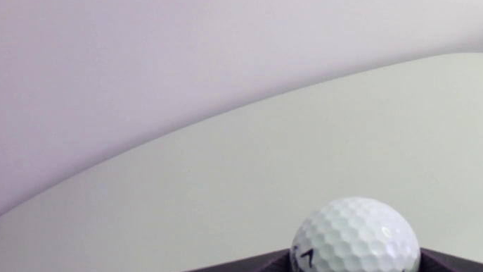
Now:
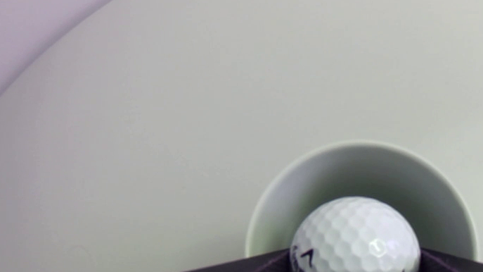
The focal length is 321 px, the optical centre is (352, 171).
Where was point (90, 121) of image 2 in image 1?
[127, 259]
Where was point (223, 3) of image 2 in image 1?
[229, 179]
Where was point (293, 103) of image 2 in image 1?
hidden
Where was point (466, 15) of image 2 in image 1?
[409, 188]
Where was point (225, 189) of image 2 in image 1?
out of view
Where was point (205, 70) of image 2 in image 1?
[220, 236]
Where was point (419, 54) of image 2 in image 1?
hidden
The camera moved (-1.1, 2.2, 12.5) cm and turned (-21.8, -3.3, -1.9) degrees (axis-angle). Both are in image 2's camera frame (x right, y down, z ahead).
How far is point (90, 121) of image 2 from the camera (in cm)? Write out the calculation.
In image 1: (127, 259)
Lens distortion: too large to triangulate
Depth ≈ 24.4 cm
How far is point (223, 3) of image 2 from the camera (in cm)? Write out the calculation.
In image 1: (229, 179)
Lens distortion: too large to triangulate
Depth ≈ 29.1 cm
